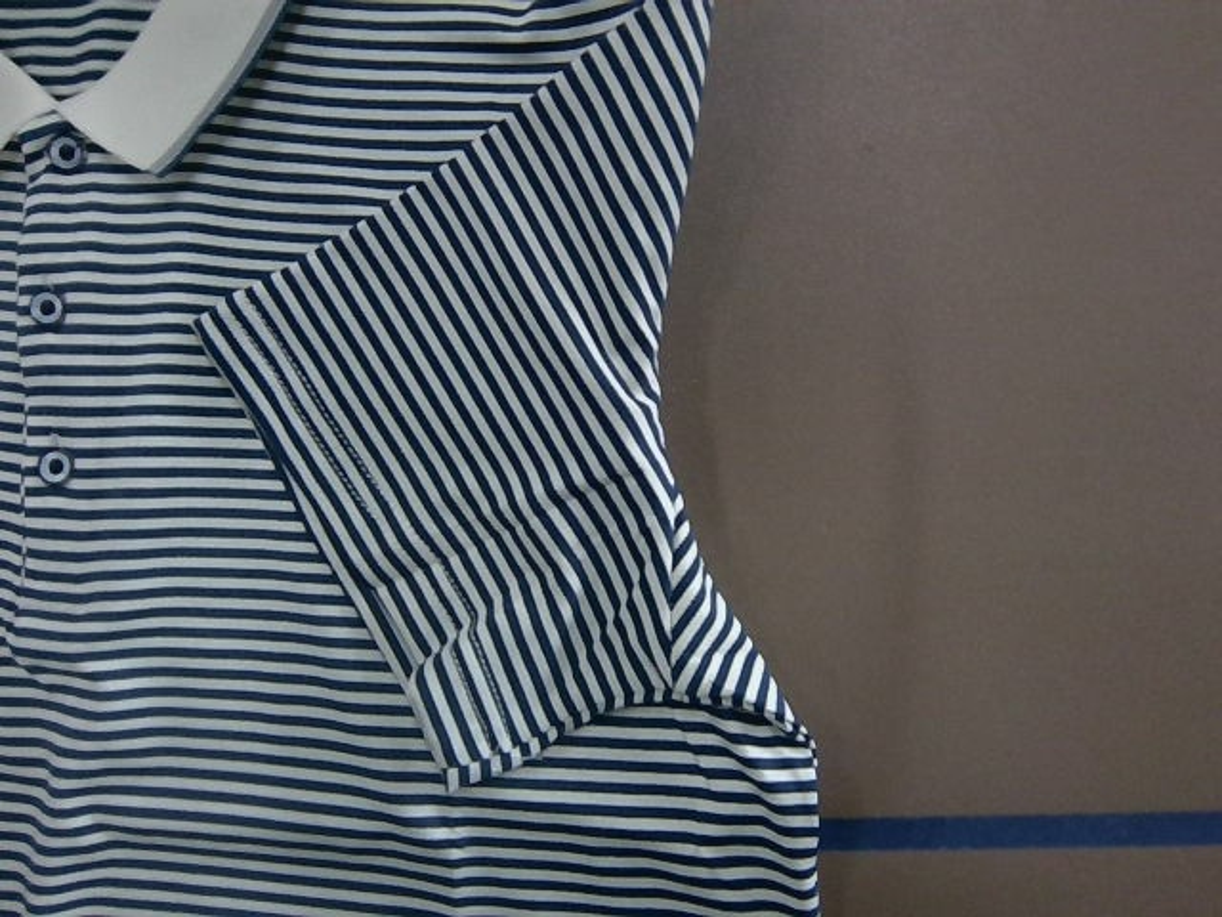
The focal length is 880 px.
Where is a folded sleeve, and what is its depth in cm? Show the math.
Location: (478, 442)
Edges: (452, 159), (524, 764)
Span in the image = sqrt((524 - 452)**2 + (764 - 159)**2) = 609 px
Physical span ~ 18.3 cm
Distance = focal length * physical span / span in the image = 880 * 18.3 / 609 = 26.4 cm
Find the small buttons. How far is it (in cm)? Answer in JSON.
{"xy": [54, 308], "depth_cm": 28.0}
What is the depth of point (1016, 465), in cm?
25.8
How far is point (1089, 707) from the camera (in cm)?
25.4
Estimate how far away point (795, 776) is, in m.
0.25
